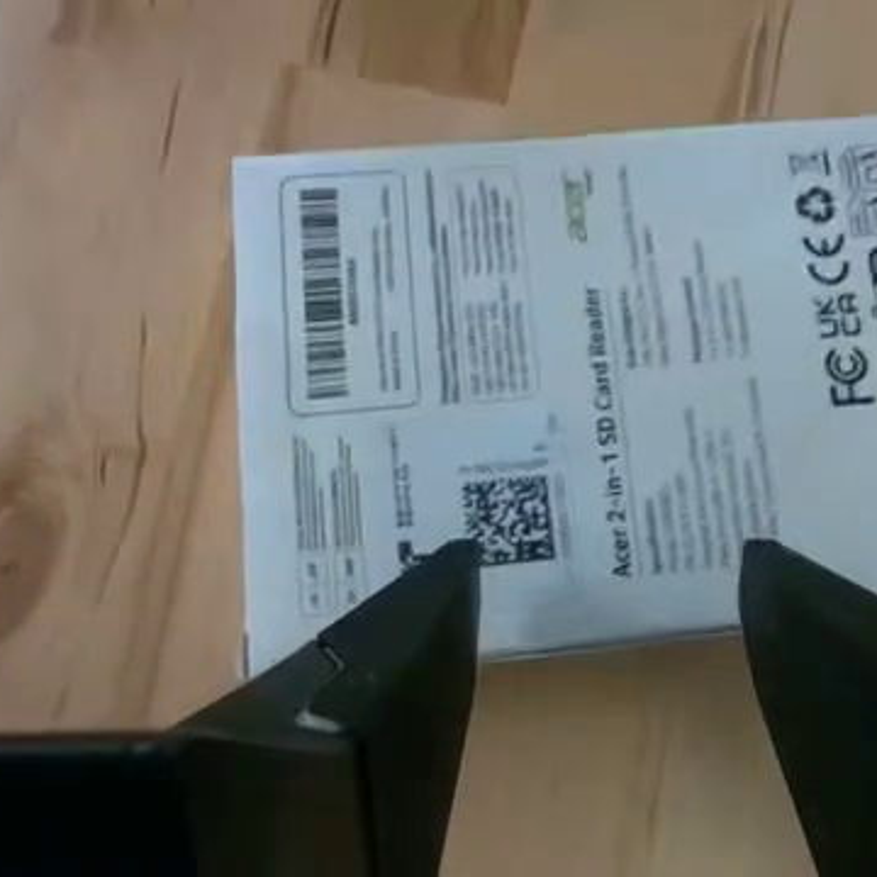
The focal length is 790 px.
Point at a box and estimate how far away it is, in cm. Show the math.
Location: (600, 366)
Edges: (591, 137), (626, 642)
Apparent size = sqrt((626 - 591)^2 + (642 - 137)^2) = 506 px
Actual size: about 8.1 cm
Distance = focal length * actual size / apparent size = 790 * 8.1 / 506 = 12.6 cm
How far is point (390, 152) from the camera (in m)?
0.129
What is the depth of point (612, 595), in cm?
11.8
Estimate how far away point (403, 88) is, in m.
0.151
